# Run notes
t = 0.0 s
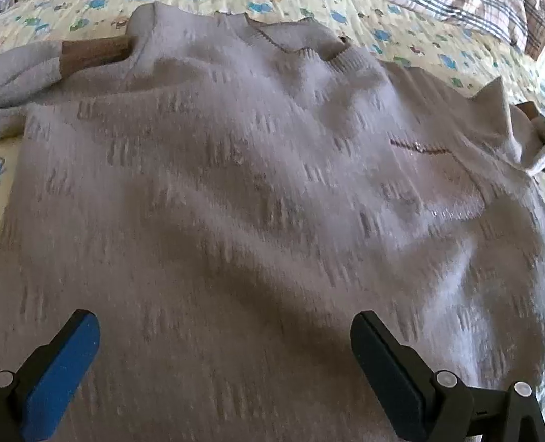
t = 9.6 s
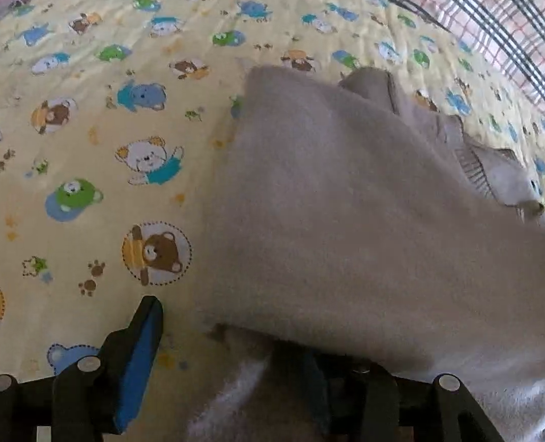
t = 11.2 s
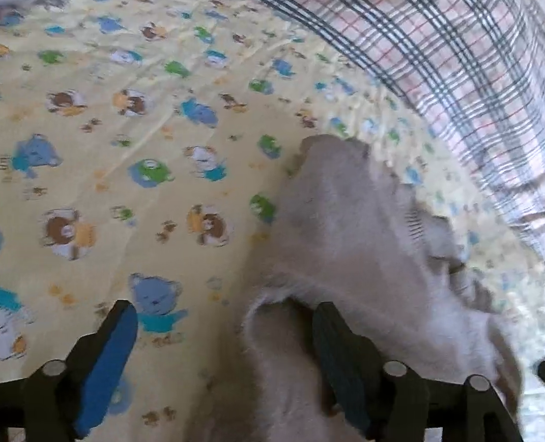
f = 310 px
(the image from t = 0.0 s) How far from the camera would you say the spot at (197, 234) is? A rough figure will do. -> Approximately 6 inches
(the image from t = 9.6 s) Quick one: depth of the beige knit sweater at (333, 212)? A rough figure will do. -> Approximately 5 inches
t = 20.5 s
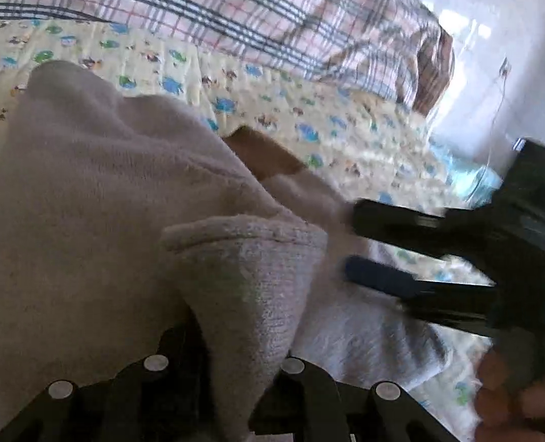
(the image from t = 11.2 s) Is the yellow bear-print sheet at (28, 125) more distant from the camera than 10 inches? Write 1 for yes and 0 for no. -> 0
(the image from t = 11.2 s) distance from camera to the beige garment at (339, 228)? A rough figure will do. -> Approximately 9 inches
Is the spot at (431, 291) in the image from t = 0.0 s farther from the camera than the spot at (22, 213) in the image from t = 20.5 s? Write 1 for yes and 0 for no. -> 1
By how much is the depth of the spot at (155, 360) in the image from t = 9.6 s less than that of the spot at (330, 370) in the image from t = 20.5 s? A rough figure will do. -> 2 inches
